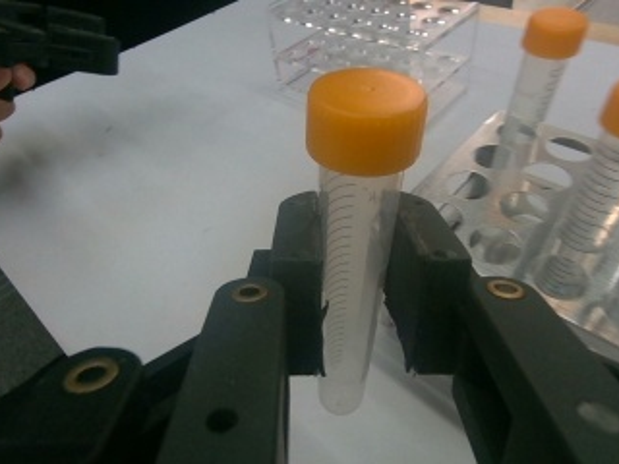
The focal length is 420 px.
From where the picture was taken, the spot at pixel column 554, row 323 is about 6.5 cm away.
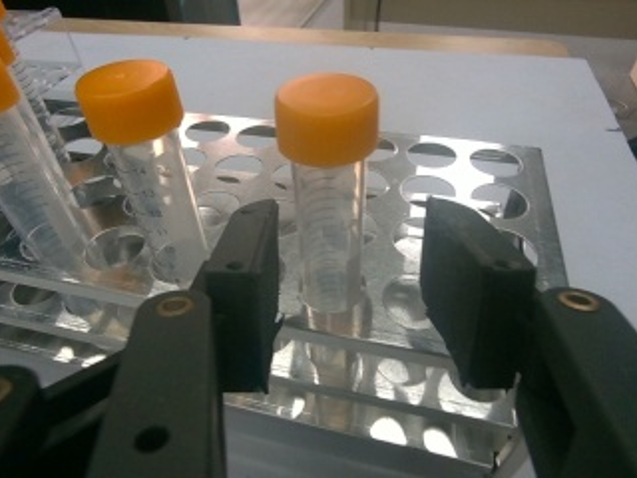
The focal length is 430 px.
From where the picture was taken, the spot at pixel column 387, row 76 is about 38.3 cm away.
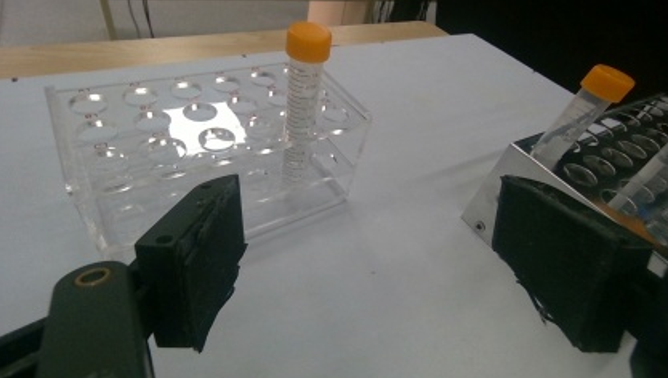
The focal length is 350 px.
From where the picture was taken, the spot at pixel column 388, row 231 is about 24.3 cm away.
